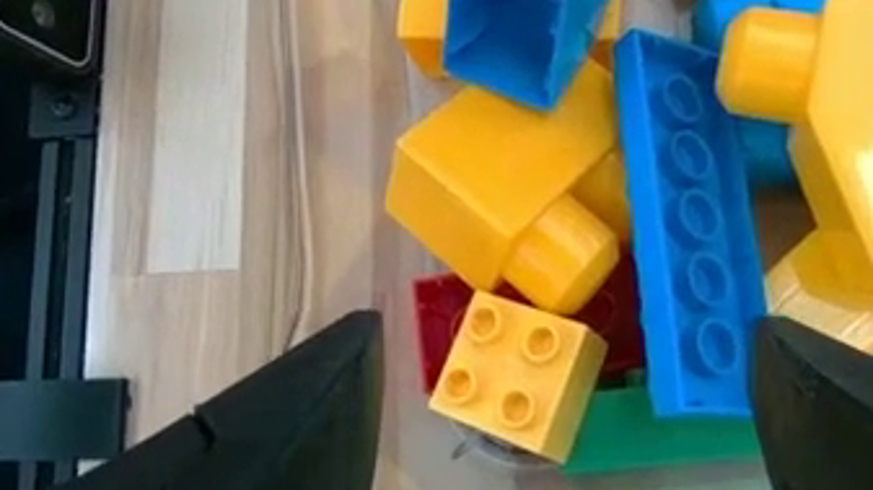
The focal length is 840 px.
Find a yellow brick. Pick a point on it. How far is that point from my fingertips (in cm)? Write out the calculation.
Where the fingertips would meet: pixel (571, 349), depth ≈ 10.9 cm
Yellow brick: pixel (527, 356), depth ≈ 20.1 cm
Forward = object depth - fingertip depth = 20.1 - 10.9 = 9.2 cm
Right of the fingertips ≈ -0.2 cm
Down from the fingertips ≈ 1.7 cm
Total distance = √(forward² + right² + down²) = √(9.2² + (-0.2)² + 1.7²) = 9.4 cm
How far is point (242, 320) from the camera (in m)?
0.271
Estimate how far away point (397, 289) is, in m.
0.264
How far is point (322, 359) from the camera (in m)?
0.089
